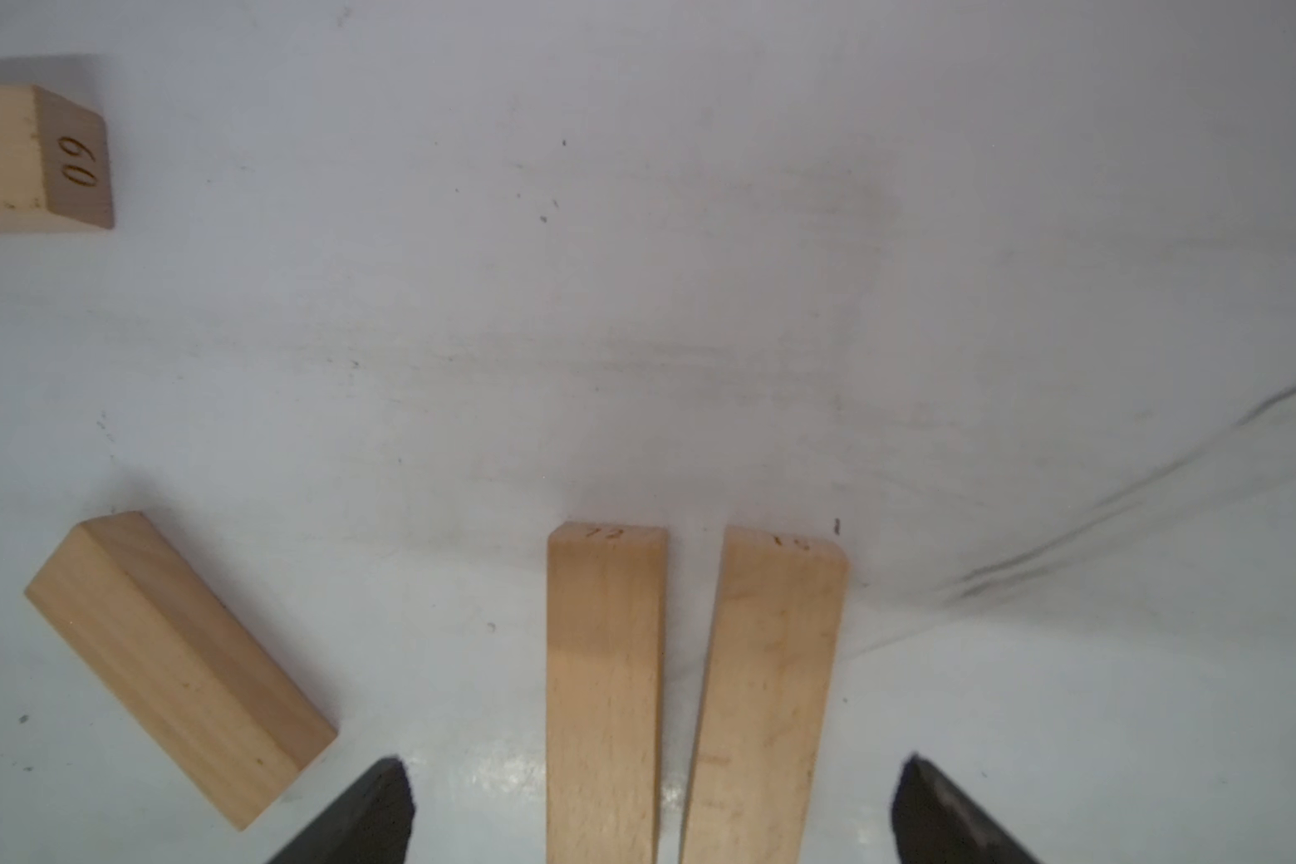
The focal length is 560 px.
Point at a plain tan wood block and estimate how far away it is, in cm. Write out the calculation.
Pixel: (604, 562)
Edges: (547, 706), (660, 710)
Span in pixels = sqrt((660 - 547)^2 + (710 - 706)^2) = 113 px
Actual span: about 2.5 cm
Distance = focal length * actual span / span in pixels = 560 * 2.5 / 113 = 12.4 cm
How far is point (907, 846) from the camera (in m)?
0.093
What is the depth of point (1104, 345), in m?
0.115
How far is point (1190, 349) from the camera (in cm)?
11.3
